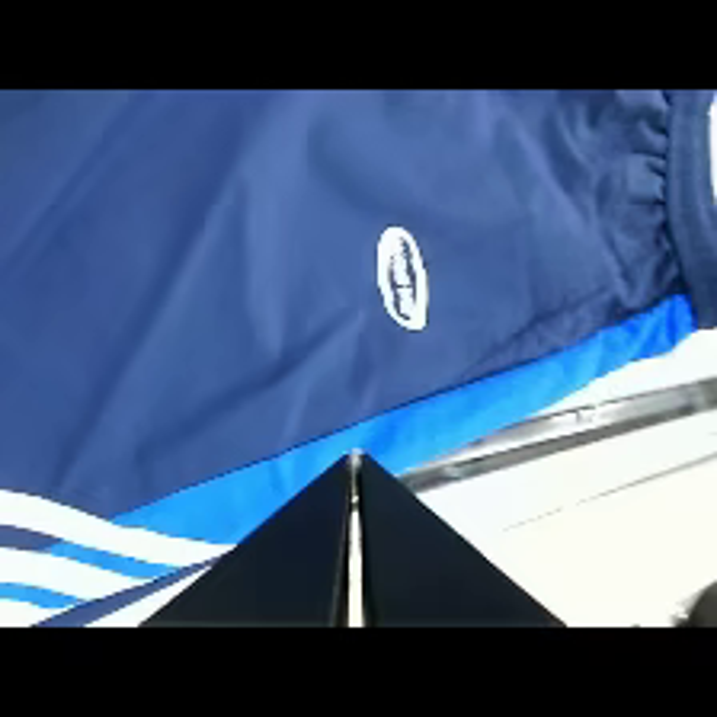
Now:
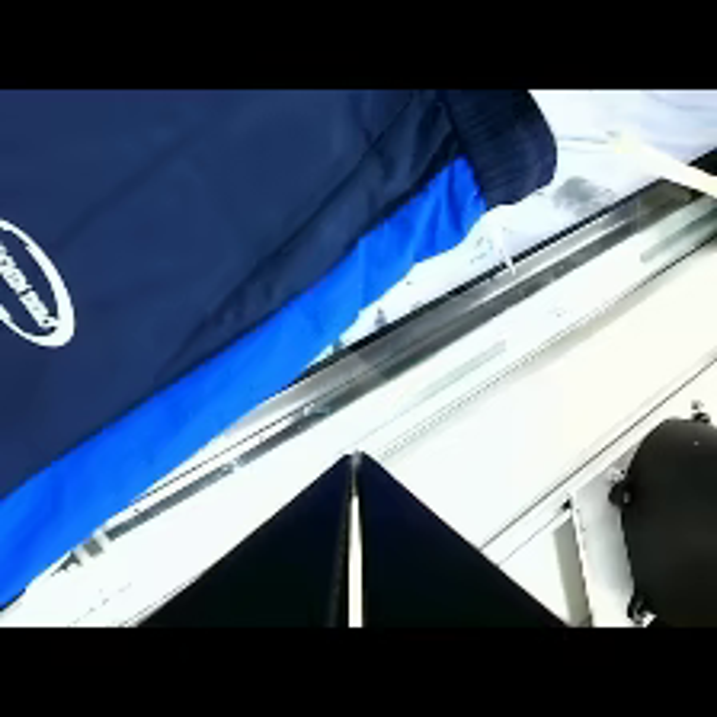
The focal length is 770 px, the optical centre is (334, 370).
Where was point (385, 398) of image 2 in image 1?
[517, 477]
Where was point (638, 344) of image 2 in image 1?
[708, 505]
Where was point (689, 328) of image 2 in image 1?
out of view
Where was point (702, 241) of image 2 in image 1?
out of view
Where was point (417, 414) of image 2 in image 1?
[537, 501]
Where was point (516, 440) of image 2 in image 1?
[605, 556]
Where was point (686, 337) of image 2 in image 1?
out of view
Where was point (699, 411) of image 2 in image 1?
out of view
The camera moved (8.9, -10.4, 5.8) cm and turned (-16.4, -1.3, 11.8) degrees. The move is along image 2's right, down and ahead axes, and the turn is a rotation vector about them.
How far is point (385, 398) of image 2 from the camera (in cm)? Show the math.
Match in image 1: (517, 477)
Lens distortion: small
Corrected for the turn = (517, 477) rotated by (16.4, 1.3, -11.8) degrees = (533, 214)
Disparity in y = 214 − 398 = -184 px
Pixels from centre = 214 − 370 = -156 px
Depth = (focal length × move down − pixels from centre × move ahead) / disparity = (770 × (-10.4) − (-156) × 5.8) / (-184) = (-8008 − (-904.8)) / (-184) = -7103.2 / (-184) = 38.6 cm
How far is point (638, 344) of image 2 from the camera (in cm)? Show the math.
Match in image 1: (708, 505)
Lens distortion: small
Corrected for the turn = (708, 505) rotated by (16.4, 1.3, -11.8) degrees = (729, 202)
Disparity in y = 202 − 344 = -142 px
Pixels from centre = 202 − 370 = -168 px
Depth = (focal length × move down − pixels from centre × move ahead) / disparity = (770 × (-10.4) − (-168) × 5.8) / (-142) = (-8008 − (-974.4)) / (-142) = -7033.6 / (-142) = 49.5 cm
